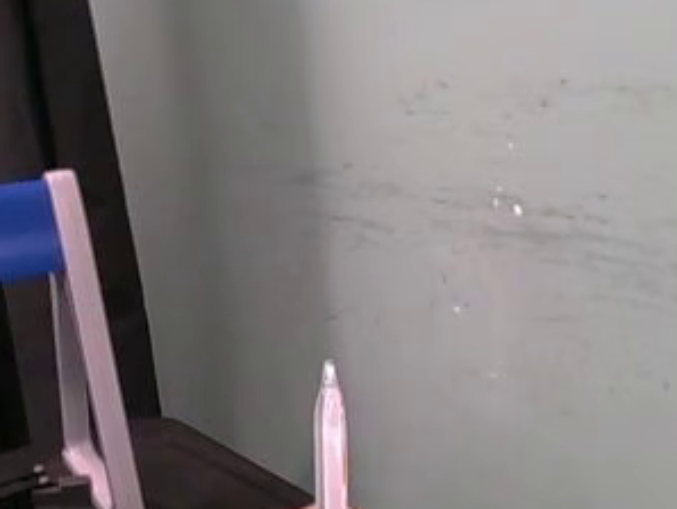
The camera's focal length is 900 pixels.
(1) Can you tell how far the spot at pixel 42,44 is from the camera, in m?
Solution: 0.970 metres
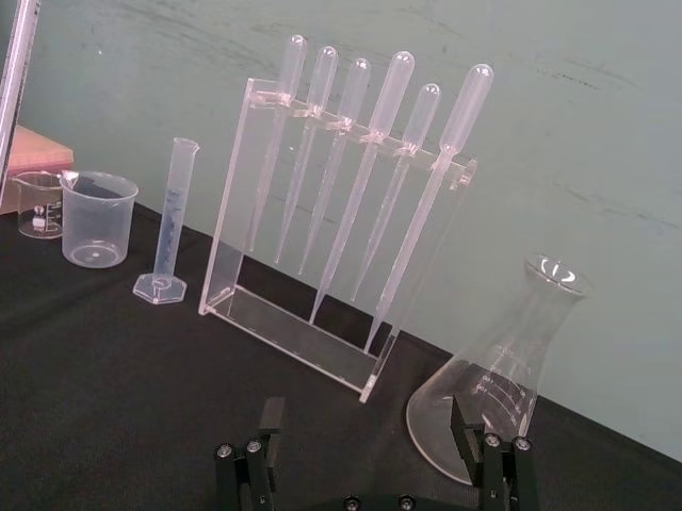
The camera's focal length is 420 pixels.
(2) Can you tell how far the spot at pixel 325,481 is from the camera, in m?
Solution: 0.251 metres
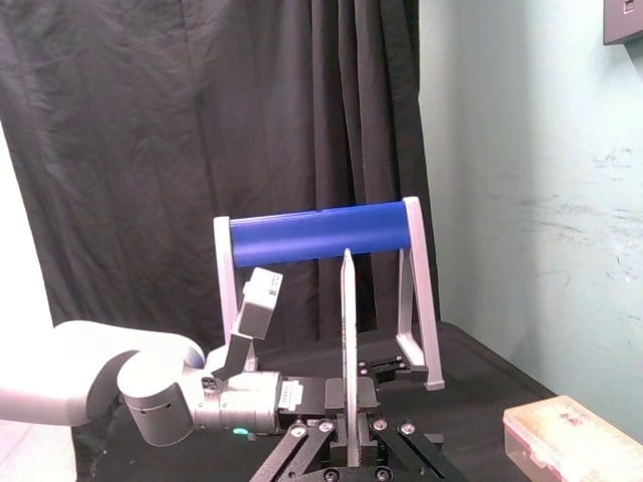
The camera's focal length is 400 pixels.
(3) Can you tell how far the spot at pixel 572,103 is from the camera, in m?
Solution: 0.758 metres
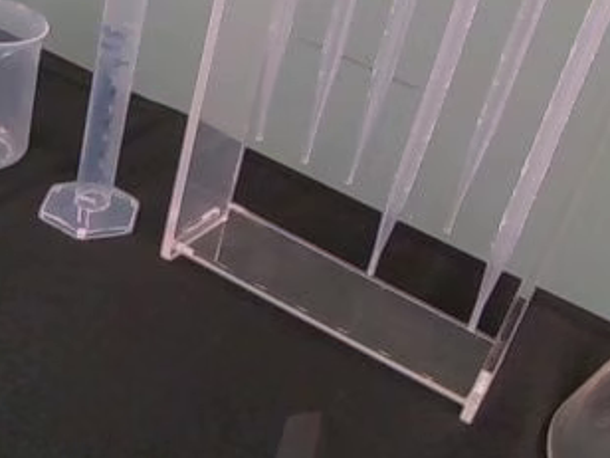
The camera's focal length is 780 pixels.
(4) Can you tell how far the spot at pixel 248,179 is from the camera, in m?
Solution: 0.435 metres
